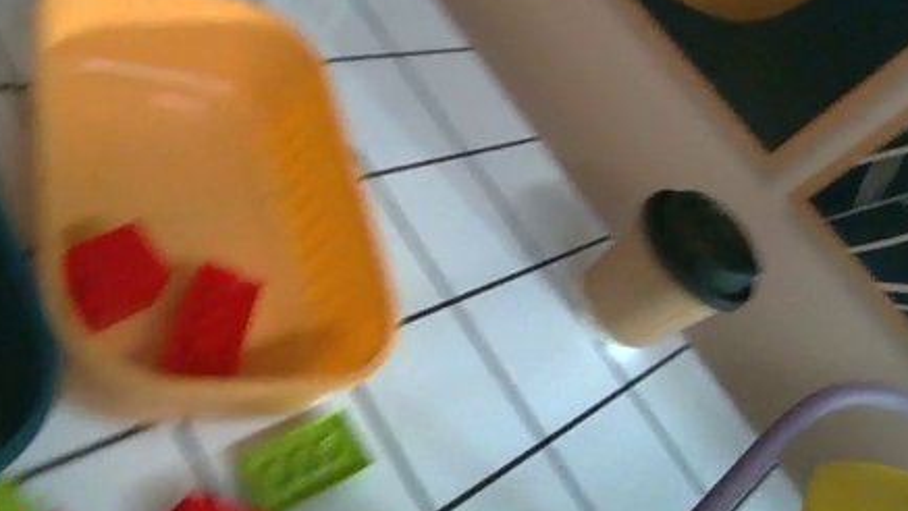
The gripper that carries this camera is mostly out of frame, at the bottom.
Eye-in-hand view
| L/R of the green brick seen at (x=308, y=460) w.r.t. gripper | Left. |
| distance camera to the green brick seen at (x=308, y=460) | 0.389 m. |
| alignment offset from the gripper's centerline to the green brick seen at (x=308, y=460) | Left by 0.037 m, then down by 0.209 m. |
